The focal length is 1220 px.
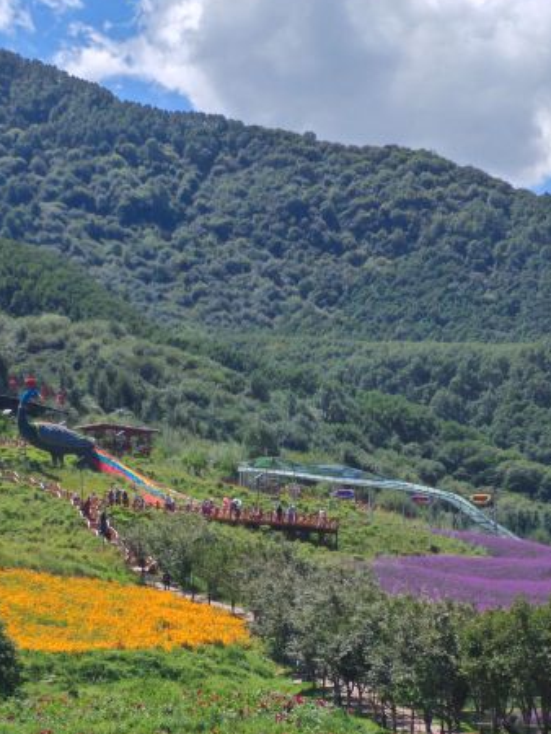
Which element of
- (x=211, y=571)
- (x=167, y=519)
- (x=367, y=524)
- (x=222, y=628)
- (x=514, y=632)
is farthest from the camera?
(x=367, y=524)

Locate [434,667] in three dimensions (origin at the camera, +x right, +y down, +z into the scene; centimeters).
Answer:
(385, 727, 2914)

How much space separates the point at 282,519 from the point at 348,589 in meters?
32.6

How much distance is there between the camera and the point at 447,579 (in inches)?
2082

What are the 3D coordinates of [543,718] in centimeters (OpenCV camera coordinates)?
(658, 862, 2960)

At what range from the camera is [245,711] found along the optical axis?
1036 inches

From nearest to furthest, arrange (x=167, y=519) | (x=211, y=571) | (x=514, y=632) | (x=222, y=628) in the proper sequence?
(x=514, y=632), (x=222, y=628), (x=211, y=571), (x=167, y=519)

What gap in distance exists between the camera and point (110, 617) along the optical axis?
1536 inches

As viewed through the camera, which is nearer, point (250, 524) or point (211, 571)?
point (211, 571)

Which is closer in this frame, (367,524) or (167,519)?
(167,519)

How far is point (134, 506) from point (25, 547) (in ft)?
52.9

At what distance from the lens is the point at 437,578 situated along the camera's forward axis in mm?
53590

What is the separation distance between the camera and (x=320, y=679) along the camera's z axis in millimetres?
36613

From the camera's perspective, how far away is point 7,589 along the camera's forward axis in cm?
4104

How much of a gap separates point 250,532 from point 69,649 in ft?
104

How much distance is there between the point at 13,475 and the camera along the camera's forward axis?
7248 centimetres

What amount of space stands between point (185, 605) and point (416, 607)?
1412 cm

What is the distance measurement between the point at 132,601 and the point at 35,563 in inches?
248

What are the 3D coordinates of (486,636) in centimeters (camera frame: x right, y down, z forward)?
(508, 650, 2919)

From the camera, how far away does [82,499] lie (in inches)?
2701

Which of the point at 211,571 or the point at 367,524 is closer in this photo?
the point at 211,571

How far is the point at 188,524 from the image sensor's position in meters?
57.2

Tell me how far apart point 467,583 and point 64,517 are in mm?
21590
